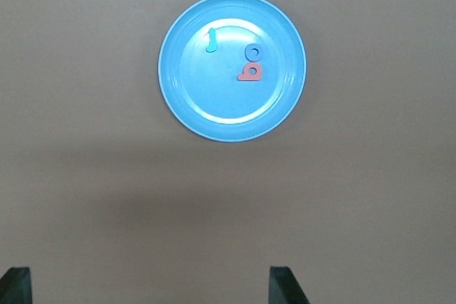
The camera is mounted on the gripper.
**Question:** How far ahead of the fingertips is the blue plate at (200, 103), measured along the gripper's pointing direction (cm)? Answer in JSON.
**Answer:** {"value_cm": 40.4}

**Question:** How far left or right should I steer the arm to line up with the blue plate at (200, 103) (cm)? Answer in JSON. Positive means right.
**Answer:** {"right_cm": 4.2}

